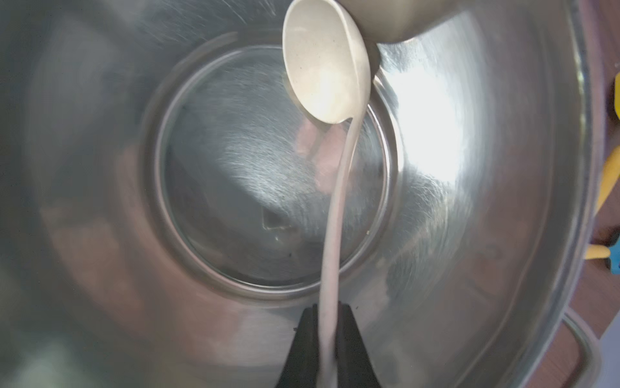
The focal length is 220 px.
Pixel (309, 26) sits 12.3 cm from the camera.
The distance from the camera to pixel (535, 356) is 9.2 cm.
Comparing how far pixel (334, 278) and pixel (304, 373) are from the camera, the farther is pixel (334, 278).
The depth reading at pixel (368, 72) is 11.5 cm.
